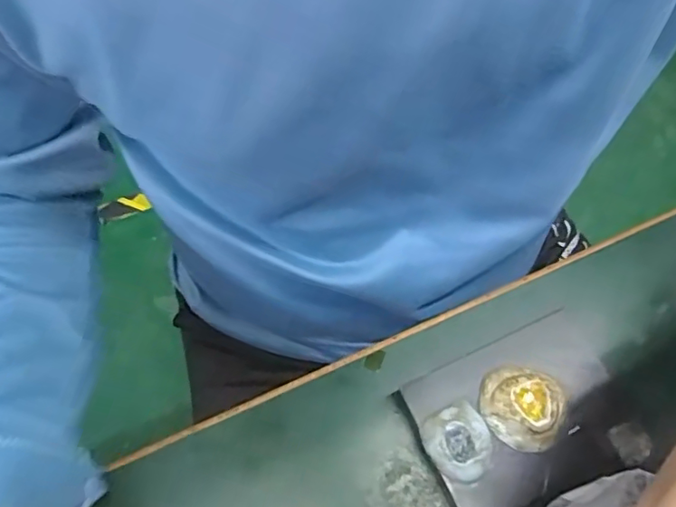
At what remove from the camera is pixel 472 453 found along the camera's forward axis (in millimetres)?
265

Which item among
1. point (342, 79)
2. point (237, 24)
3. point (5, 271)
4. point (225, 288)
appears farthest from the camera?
point (225, 288)

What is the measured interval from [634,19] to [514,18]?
0.176 feet

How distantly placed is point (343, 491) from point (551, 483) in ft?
0.341

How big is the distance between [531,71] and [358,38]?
0.275 ft

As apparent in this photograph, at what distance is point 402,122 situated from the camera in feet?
0.826

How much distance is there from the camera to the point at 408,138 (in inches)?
10.31

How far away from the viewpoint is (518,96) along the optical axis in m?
0.250

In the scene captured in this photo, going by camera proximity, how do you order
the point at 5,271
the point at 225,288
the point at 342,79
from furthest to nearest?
the point at 225,288
the point at 5,271
the point at 342,79

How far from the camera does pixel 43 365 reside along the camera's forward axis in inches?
11.02

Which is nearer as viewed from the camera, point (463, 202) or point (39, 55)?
point (39, 55)

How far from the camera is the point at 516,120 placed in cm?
26.1

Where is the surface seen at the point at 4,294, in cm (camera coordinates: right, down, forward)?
(-15.9, 2.0, 27.5)

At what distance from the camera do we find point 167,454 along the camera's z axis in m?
0.296

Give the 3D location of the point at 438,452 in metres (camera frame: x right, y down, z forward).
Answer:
(0.049, 0.097, 0.266)

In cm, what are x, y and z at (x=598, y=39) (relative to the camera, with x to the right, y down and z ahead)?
(11.0, -9.0, 22.6)

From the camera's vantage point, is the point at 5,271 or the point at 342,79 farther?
the point at 5,271

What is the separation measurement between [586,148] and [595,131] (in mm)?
11

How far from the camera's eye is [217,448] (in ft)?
0.979

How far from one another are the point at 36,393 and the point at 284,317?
0.578 ft

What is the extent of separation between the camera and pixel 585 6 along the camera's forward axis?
214 mm

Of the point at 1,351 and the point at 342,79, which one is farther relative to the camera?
the point at 1,351

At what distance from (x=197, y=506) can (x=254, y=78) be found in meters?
0.211
